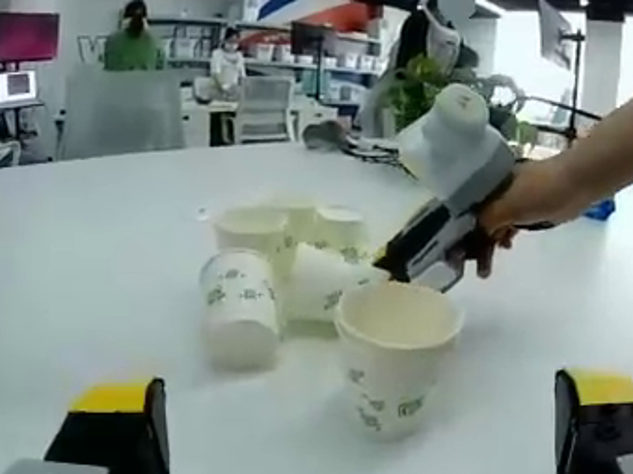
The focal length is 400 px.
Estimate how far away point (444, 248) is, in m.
0.280
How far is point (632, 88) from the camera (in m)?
4.412
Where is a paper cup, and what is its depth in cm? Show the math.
Position in the image: (321, 279)
Endpoints: (321, 320), (342, 259)
Size in the image = √((342 − 321)² + (320 − 259)²) = 65 px
Real size ≈ 5.7 cm
Depth = focal length × real size / size in the image = 400 × 5.7 / 65 = 35.1 cm
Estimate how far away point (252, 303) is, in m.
0.277
